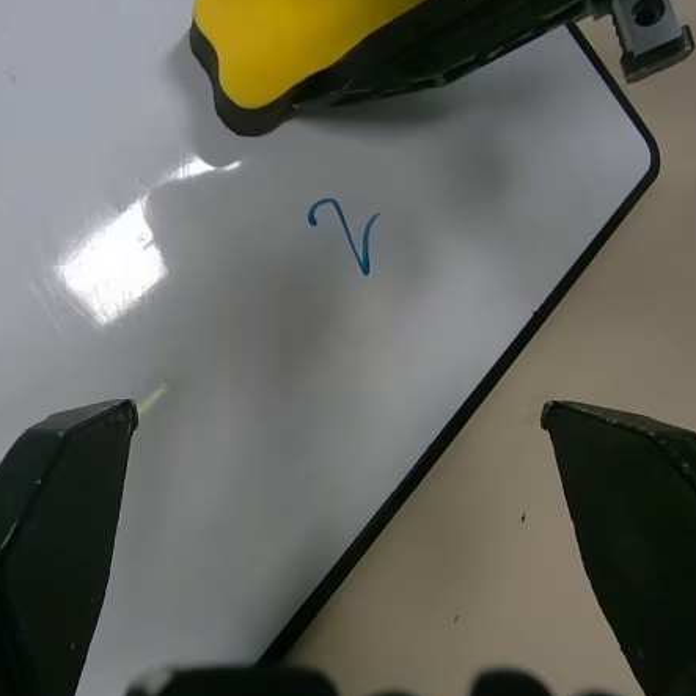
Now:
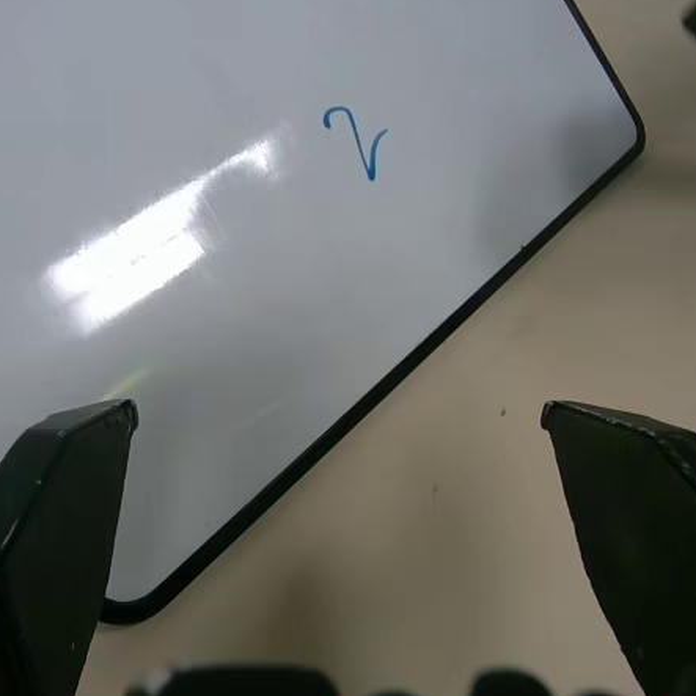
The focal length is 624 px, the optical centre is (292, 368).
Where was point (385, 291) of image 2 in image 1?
[390, 393]
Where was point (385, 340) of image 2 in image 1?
[394, 446]
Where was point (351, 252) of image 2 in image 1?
[350, 358]
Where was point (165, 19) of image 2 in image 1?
[129, 141]
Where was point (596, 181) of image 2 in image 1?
[609, 220]
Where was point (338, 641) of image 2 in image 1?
out of view
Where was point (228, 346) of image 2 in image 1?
[229, 488]
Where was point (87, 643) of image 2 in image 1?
on the gripper
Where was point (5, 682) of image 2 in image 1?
on the gripper
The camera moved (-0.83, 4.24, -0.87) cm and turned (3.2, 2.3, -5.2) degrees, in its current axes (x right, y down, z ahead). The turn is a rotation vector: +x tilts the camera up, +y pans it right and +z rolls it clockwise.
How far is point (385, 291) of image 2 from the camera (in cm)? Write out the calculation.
In image 1: (390, 393)
Lens distortion: small
Corrected for the turn = (390, 393) rotated by (-3.2, -2.3, 5.2) degrees = (361, 435)
Disparity in y = 435 - 291 = 144 px
Pixels from centre = 435 - 368 = 67 px
Depth = (focal length * move down - pixels from centre * move ahead) / disparity = (624 * 4.24 - 67 * (-0.87)) / 144 = (2645.76 - (-58.29)) / 144 = 2704.05 / 144 = 18.8 cm
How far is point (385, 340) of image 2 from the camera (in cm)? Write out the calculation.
In image 1: (394, 446)
Lens distortion: small
Corrected for the turn = (394, 446) rotated by (-3.2, -2.3, 5.2) degrees = (360, 489)
Disparity in y = 489 - 340 = 149 px
Pixels from centre = 489 - 368 = 121 px
Depth = (focal length * move down - pixels from centre * move ahead) / disparity = (624 * 4.24 - 121 * (-0.87)) / 149 = (2645.76 - (-105.27)) / 149 = 2751.03 / 149 = 18.5 cm
